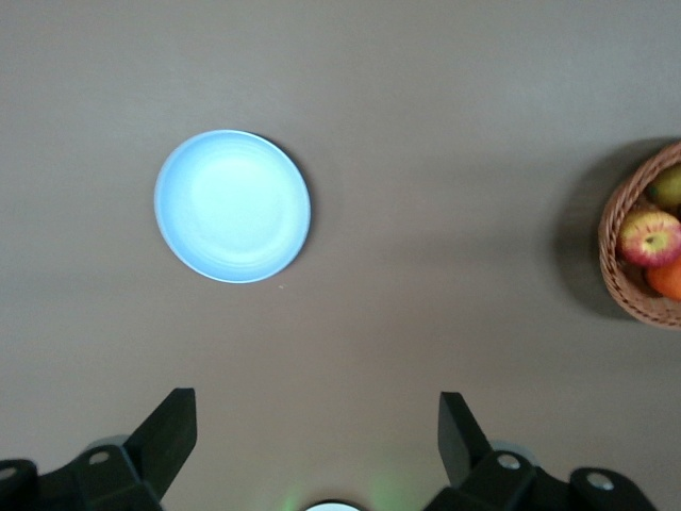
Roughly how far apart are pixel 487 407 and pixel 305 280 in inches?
13.53

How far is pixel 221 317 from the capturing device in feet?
1.978

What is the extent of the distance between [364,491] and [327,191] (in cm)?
50.1

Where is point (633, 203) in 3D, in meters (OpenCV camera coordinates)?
(0.374, -0.072, 0.527)

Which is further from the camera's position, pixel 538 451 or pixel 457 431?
pixel 538 451

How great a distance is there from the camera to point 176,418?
0.435 feet

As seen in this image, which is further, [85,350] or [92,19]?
[85,350]

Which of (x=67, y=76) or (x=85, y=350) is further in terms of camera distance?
(x=85, y=350)

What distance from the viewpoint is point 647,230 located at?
18.84 inches

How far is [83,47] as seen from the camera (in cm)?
50.5

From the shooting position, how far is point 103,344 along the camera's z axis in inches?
24.43

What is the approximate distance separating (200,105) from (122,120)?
0.105 meters

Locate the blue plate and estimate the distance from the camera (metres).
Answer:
(232, 205), 0.549 metres

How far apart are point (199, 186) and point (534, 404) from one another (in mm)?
586

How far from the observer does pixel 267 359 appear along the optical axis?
620 mm

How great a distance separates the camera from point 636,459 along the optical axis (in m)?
0.653

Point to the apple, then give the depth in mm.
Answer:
(649, 237), 481 mm

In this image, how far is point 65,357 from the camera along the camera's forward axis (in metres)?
0.629

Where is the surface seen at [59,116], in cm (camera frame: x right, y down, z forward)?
(-36.8, -18.6, 52.8)
